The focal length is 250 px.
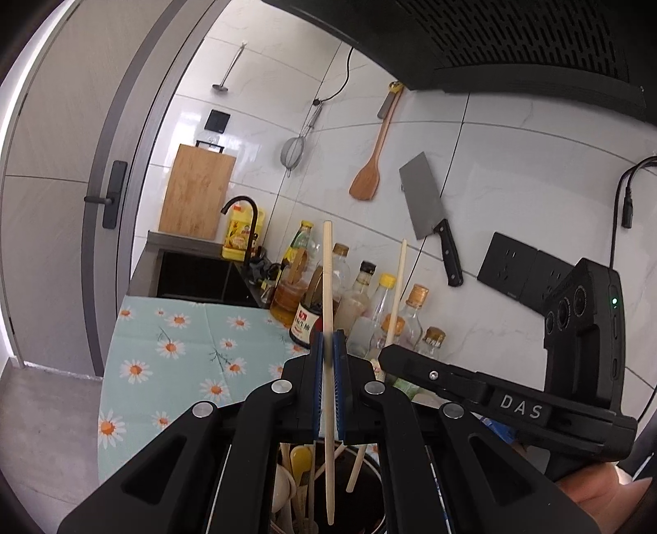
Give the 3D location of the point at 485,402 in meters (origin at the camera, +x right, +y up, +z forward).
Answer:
(0.069, -0.057, 0.087)

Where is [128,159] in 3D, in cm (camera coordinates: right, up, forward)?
(-80.5, 46.0, 69.6)

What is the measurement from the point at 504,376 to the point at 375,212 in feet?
1.52

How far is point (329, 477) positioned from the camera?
0.366 ft

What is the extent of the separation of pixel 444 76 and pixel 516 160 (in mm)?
250

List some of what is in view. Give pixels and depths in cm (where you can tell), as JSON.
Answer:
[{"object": "cleaver", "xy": [427, 210], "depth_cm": 47.0}, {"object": "sink", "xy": [201, 275], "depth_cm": 95.8}, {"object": "dark round utensil holder", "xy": [369, 481], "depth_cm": 15.4}, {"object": "upright wooden chopstick", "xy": [327, 288]}]

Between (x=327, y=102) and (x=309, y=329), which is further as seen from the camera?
(x=327, y=102)

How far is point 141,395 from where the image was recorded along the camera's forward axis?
0.28 m

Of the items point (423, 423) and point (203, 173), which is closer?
point (423, 423)

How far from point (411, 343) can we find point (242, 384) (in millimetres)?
310

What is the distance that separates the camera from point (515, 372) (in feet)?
1.00

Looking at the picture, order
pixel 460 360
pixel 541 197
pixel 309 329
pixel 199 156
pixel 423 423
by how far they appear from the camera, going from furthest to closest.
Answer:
1. pixel 199 156
2. pixel 309 329
3. pixel 460 360
4. pixel 541 197
5. pixel 423 423

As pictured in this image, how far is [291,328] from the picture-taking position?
2.070ft

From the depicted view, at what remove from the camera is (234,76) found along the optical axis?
29.96 inches

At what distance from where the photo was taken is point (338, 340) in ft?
0.37

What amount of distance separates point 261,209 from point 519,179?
0.99 metres

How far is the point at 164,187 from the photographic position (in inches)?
32.49

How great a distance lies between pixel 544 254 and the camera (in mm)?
287
